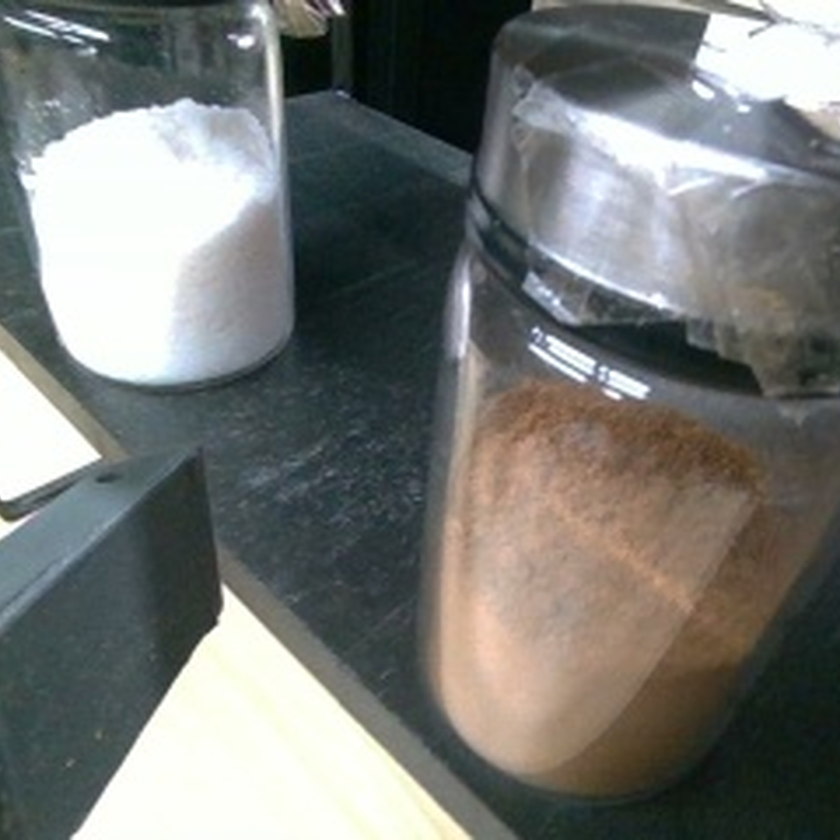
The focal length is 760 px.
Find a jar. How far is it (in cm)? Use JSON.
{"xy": [131, 85], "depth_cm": 15.0}
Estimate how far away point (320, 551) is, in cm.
14.1
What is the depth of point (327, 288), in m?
0.208
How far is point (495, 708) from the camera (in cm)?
11.1
